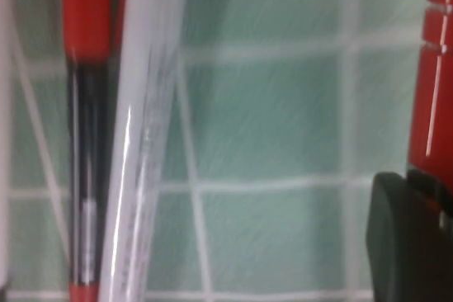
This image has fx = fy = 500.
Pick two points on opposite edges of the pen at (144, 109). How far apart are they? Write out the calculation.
Actual span ≈ 1.6 cm
Endpoints: (117, 107), (170, 111)
Apparent span = sqrt((170 - 117)^2 + (111 - 107)^2) = 53 px
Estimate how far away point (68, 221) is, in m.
0.179
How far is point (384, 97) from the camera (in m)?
0.151
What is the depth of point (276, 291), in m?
0.178
